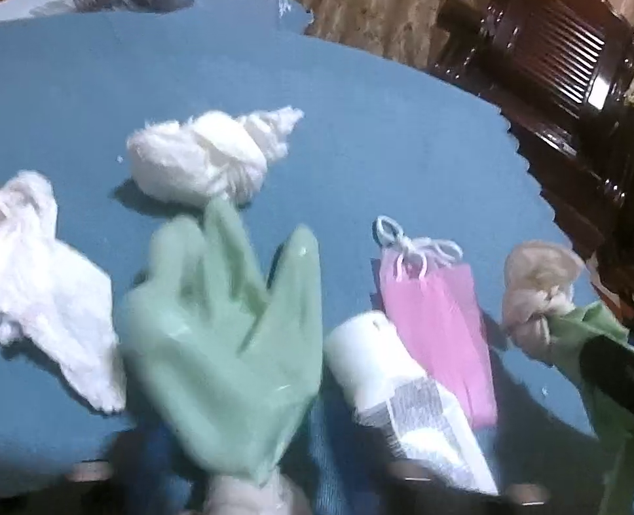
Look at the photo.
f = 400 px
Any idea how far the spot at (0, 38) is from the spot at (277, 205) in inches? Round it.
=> 17 in
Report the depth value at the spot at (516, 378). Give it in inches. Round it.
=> 7 in
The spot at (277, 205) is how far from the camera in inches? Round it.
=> 8 in
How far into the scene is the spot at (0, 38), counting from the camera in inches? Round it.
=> 12 in
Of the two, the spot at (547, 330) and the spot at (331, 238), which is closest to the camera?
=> The spot at (547, 330)
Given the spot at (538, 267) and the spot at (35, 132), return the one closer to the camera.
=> The spot at (538, 267)
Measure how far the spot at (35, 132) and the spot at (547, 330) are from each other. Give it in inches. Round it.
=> 12 in
